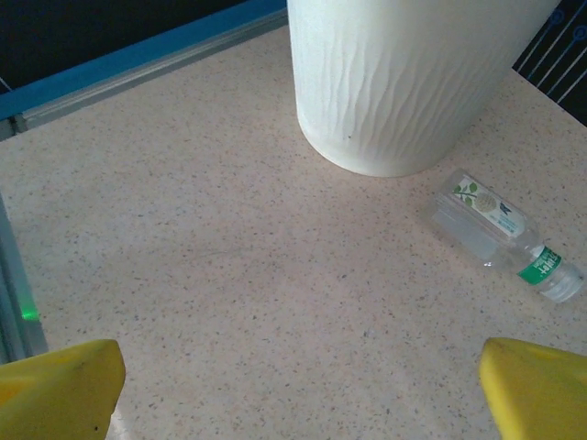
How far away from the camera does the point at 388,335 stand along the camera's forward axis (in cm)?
36.4

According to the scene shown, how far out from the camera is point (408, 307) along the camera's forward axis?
14.82 inches

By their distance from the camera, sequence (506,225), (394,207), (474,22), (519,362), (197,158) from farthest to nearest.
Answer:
1. (197,158)
2. (394,207)
3. (506,225)
4. (474,22)
5. (519,362)

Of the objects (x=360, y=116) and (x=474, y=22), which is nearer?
(x=474, y=22)

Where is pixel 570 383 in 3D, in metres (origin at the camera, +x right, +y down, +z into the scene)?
(0.051, 0.029, 0.065)

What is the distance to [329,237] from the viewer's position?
0.41 meters

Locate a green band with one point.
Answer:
[540,266]

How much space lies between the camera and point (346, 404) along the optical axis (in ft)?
1.10

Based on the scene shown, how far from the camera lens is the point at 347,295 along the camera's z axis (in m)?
0.38

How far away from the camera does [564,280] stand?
34.4cm

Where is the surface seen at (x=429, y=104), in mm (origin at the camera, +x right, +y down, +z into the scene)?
(123, -108, 325)

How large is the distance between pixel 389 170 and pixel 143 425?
1.215 ft

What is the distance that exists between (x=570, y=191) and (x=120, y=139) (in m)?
0.58

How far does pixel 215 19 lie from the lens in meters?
0.60

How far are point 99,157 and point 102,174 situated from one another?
1.14 inches

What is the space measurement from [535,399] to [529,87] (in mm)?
581

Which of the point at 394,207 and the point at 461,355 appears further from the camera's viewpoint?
the point at 394,207

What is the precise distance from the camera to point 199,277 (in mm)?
390
